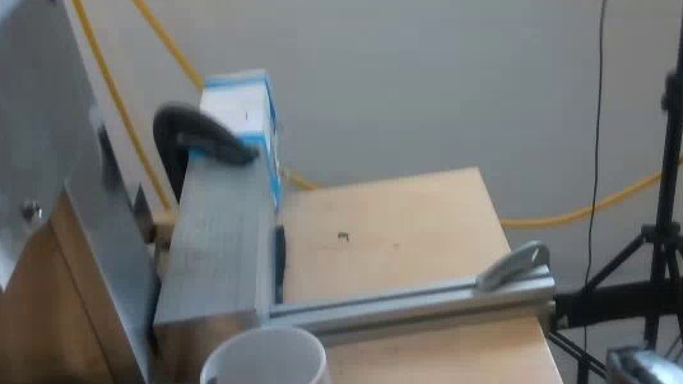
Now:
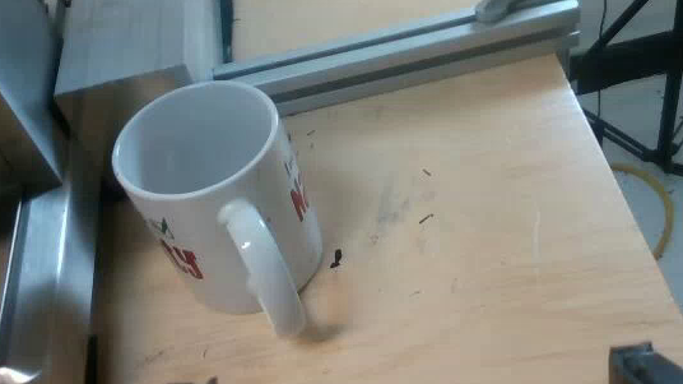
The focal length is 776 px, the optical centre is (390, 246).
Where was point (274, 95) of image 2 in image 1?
[316, 331]
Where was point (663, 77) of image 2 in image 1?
[642, 319]
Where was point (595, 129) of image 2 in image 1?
[580, 365]
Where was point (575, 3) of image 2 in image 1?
[552, 281]
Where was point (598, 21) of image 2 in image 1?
[584, 270]
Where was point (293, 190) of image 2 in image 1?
out of view
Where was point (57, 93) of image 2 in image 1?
[156, 323]
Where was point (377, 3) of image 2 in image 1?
[399, 262]
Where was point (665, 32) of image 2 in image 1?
[644, 282]
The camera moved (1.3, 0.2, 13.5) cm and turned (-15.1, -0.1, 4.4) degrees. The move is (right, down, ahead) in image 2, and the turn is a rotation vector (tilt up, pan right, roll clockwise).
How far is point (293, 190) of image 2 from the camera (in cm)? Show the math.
Match in image 1: out of view, so can't triangulate
Depth by eye ≈ 38.4 cm
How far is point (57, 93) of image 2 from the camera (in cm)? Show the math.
Match in image 1: (156, 323)
Lens distortion: small
Without the rotation = (156, 323) rotated by (15.1, 0.1, -4.4) degrees = (155, 135)
Parallax in x = 155 - 57 = 98 px
Pixels from centre = 155 - 390 = -235 px
Depth = (focal length · move right - pixels from centre · move ahead) / parallax = (776 · 1.3 - (-235) · 13.5) / 98 = (1008.8 - (-3172.5)) / 98 = 4181.3 / 98 = 42.7 cm
